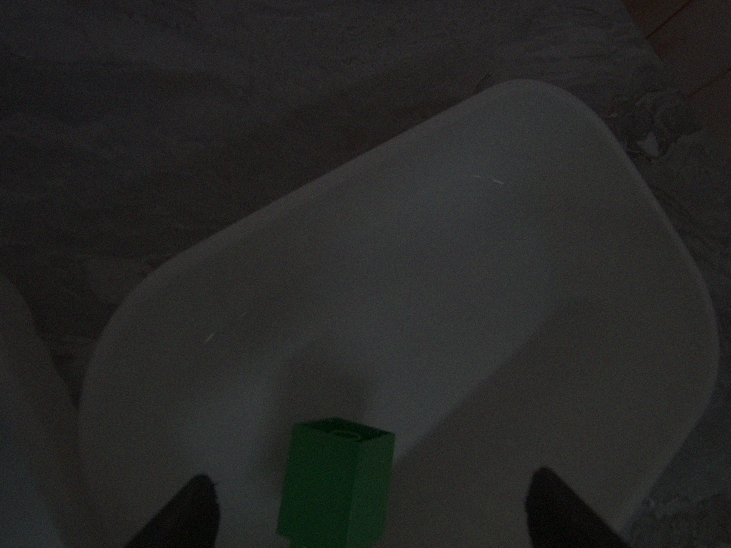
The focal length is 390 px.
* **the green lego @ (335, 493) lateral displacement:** 1.2 cm left
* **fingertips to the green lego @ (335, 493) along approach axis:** 3.3 cm
